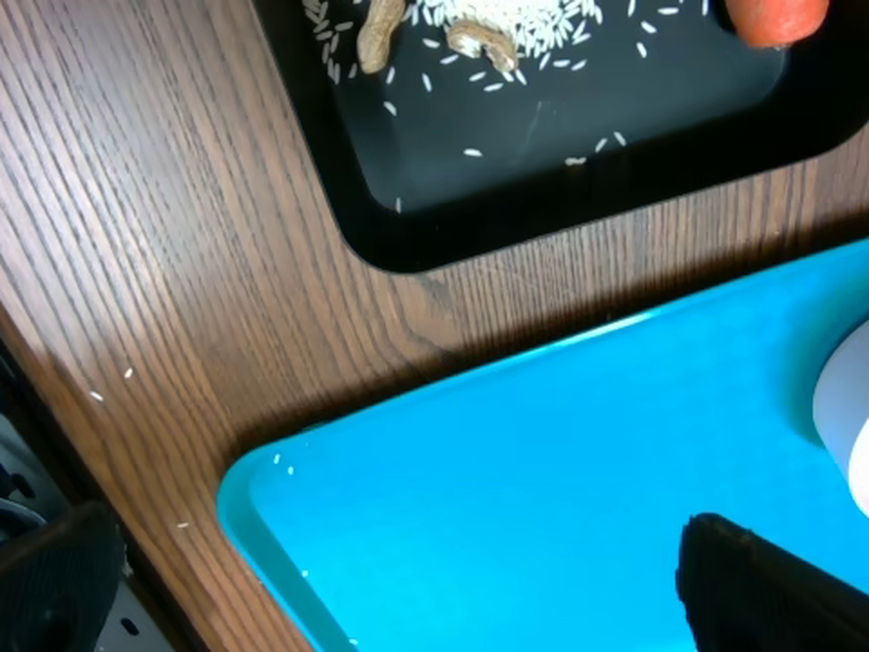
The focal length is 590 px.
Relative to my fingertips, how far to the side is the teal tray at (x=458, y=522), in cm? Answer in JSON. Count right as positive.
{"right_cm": 3.2}

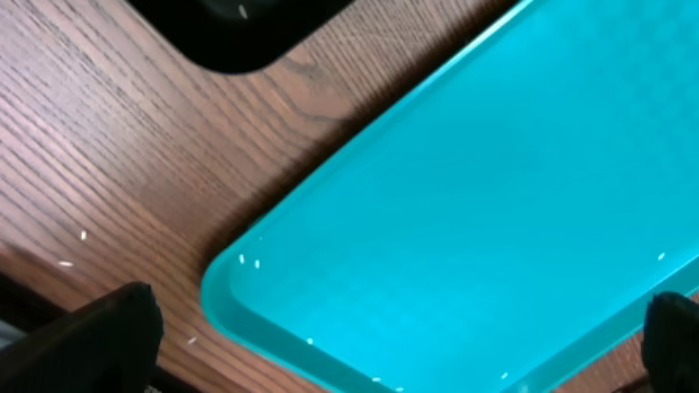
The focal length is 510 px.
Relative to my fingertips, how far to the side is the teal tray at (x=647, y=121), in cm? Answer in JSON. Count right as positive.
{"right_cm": 15.4}

